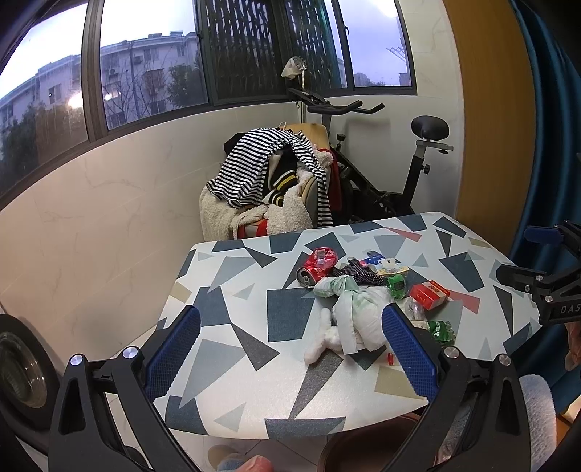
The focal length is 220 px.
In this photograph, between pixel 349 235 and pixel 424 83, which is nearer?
pixel 349 235

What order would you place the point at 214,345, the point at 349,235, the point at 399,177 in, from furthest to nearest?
the point at 399,177, the point at 349,235, the point at 214,345

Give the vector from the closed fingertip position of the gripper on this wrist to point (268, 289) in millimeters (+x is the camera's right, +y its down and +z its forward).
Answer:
(-48, 78, 385)

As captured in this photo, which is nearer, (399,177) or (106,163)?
(106,163)

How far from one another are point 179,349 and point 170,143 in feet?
3.685

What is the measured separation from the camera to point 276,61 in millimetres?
1415

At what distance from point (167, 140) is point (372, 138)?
1233 millimetres

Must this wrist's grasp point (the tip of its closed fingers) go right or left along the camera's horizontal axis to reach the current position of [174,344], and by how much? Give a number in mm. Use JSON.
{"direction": "left", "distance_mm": 50}

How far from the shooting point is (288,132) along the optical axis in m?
0.957

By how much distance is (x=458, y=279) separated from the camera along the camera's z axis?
0.423m

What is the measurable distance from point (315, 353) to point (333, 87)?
5.938 ft

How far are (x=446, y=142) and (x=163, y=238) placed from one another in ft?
5.473

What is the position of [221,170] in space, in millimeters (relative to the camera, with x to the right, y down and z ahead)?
(-322, -338, 993)

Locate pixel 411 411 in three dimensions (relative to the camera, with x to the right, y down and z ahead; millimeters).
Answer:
(187, 261, 227)

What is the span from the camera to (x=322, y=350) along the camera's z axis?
1.116 ft

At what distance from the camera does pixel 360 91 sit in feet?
4.146

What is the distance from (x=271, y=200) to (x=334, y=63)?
1.362m

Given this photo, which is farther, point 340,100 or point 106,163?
point 340,100

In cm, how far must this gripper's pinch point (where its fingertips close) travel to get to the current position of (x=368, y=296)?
23.4

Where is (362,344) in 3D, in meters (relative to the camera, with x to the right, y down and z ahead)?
(0.114, 0.159, 0.306)

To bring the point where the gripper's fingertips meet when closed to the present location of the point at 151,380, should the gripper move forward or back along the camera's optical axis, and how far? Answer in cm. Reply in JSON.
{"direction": "back", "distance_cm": 7.2}

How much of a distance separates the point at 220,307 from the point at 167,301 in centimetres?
16.2

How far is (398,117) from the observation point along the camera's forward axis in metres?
1.105

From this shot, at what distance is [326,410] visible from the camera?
0.853 feet

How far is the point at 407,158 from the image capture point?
3.928 feet

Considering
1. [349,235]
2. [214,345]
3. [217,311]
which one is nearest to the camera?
[214,345]

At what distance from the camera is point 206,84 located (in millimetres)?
1084
